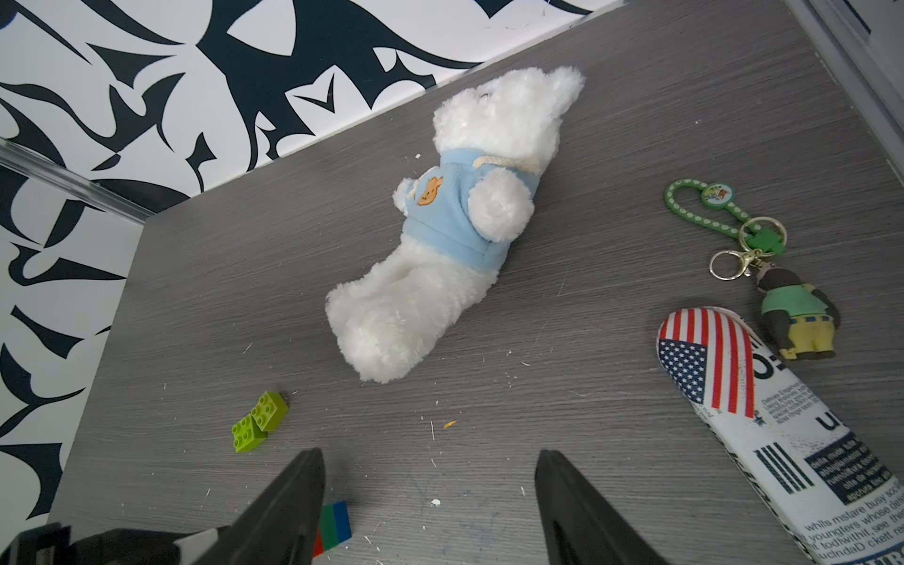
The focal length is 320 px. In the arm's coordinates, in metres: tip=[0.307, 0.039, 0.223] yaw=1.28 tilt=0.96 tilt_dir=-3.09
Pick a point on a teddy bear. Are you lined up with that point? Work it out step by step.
Teddy bear: pixel (441, 254)
Where the gripper would land, going straight down: (545, 446)
Offset right in the picture ~ -0.056 m
Offset up in the picture ~ 0.142 m
Picture right, in the arm's axes = (cos(yaw), sin(yaw)) = (cos(1.28), sin(1.28)) = (0.287, 0.958)
Picture up, in the arm's axes = (-sin(yaw), cos(yaw)) = (-0.958, 0.287)
Move = offset right * picture right + offset up * picture up = -0.056 * (0.287, 0.958) + 0.142 * (-0.958, 0.287) = (-0.152, -0.013) m
Goal = tip + move = (0.307, 0.039) + (-0.152, -0.013) = (0.155, 0.026) m
Distance to move = sqrt((-0.152)**2 + (-0.013)**2) = 0.153 m
Lined up (within 0.02 m)? 0.153 >= 0.02, so no
